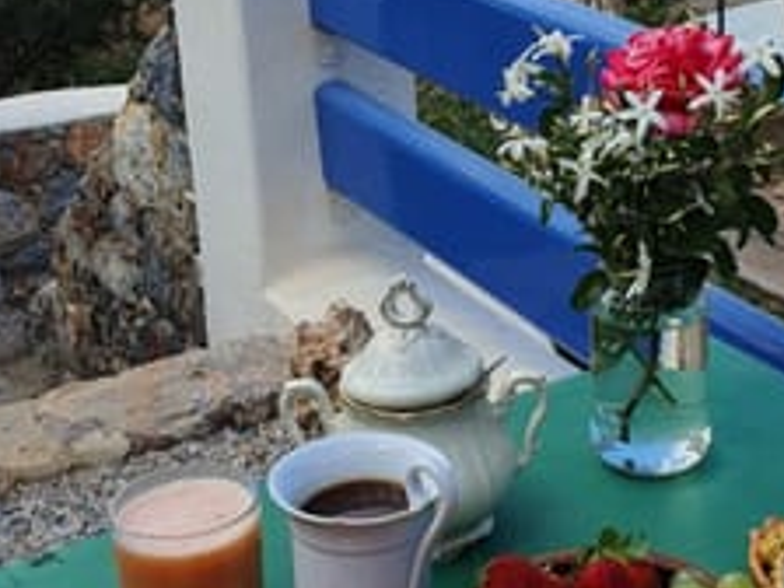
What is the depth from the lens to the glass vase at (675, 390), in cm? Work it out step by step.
Edges: (668, 316), (667, 481)
Physical size across the line of sight ≈ 13.2 cm
Size in the image = √((668 − 667)² + (481 − 316)²) = 165 px
Focal length ≈ 1640 px
Depth = focal length × physical size / size in the image = 1640 × 13.2 / 165 = 131.2 cm
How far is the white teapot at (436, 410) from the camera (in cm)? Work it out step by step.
Edges: (299, 378), (478, 545)
Physical size across the line of sight ≈ 18.0 cm
Size in the image = √((478 − 299)² + (545 − 378)²) = 245 px
Depth = focal length × physical size / size in the image = 1640 × 18.0 / 245 = 120.5 cm
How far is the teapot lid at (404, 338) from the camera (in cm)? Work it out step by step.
Edges: (415, 281), (346, 407)
Physical size across the line of sight ≈ 10.6 cm
Size in the image = √((415 − 346)² + (407 − 281)²) = 144 px
Depth = focal length × physical size / size in the image = 1640 × 10.6 / 144 = 120.7 cm
